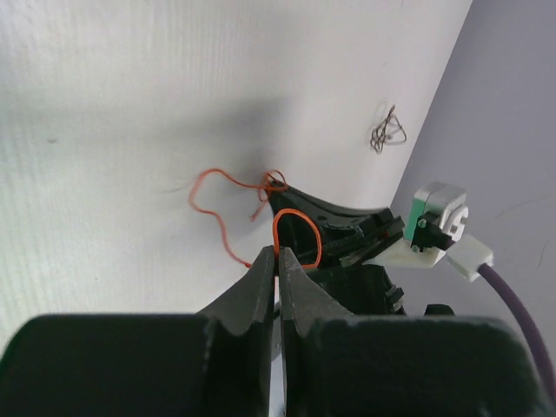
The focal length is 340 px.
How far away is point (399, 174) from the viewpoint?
28.11 inches

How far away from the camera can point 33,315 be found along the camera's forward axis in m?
0.210

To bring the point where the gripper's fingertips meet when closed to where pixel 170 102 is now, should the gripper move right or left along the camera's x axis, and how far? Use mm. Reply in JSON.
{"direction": "left", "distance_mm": 68}

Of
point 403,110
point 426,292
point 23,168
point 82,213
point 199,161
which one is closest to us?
point 23,168

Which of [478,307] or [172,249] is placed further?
[478,307]

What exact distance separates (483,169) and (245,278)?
29.14 inches

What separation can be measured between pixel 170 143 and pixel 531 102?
0.675 meters

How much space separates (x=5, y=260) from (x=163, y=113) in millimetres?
121

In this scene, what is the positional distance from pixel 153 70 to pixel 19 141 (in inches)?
3.10

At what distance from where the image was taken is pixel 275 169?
0.346m

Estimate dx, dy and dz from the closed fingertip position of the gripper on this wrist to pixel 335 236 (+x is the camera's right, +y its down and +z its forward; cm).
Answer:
(4.5, 0.1, 12.0)

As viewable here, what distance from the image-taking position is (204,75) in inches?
8.90

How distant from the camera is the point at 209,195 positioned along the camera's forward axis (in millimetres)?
287

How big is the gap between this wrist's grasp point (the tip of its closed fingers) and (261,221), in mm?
224

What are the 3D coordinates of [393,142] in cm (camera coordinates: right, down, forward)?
(19.7, -12.5, 59.1)

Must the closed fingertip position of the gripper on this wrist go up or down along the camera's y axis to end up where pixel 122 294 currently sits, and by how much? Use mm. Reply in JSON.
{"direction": "down", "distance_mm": 45}

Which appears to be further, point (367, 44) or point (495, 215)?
point (495, 215)

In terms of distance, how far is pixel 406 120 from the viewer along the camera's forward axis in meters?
0.589

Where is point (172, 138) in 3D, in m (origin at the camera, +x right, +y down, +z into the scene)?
(-0.073, -0.051, 0.230)

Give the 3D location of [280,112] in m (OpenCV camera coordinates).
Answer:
(0.000, -0.091, 0.307)

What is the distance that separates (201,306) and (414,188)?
2.008 ft

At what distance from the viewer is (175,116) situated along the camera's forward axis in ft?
0.735

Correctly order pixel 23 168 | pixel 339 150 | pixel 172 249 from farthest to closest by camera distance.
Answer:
pixel 339 150, pixel 172 249, pixel 23 168

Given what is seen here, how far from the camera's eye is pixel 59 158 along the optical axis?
0.179m

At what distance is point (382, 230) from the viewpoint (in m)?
0.269

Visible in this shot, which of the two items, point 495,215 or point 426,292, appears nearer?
point 495,215

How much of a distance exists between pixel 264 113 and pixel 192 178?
0.085 metres
